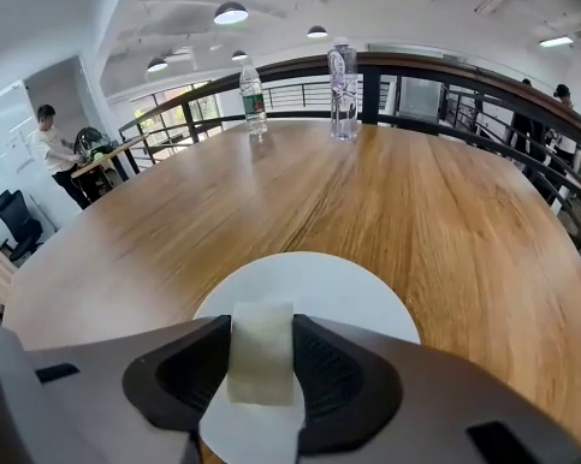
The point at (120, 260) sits 16.8 cm from the camera.
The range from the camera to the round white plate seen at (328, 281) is 12.3 cm.
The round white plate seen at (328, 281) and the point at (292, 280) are 2.5 cm apart.
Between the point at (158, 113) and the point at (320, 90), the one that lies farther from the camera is the point at (320, 90).
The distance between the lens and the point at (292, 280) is 12.6 cm.
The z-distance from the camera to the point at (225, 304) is 11.6 cm.
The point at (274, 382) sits 8.4 cm from the camera.
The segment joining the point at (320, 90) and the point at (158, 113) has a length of 494.9 cm.
